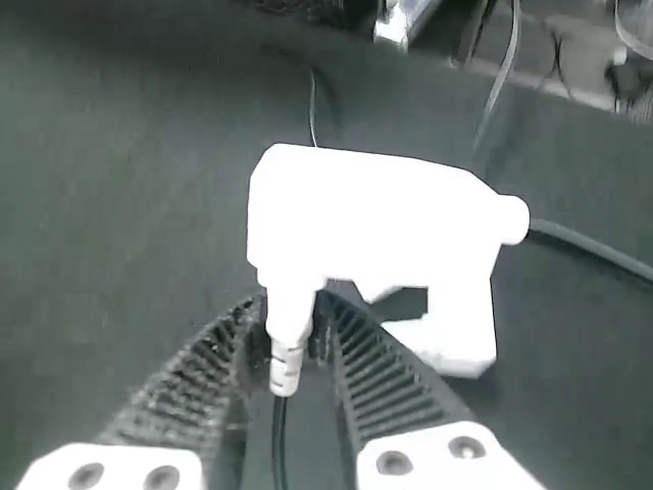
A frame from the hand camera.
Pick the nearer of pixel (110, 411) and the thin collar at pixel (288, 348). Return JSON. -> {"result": "thin collar at pixel (288, 348)"}
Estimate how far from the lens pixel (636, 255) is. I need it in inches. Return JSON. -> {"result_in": 8.6}
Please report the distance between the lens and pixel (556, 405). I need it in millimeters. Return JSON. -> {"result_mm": 195}
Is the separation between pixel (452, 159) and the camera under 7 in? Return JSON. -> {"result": false}
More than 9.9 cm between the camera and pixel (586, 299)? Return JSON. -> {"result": true}
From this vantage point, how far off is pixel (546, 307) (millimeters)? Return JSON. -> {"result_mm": 210}
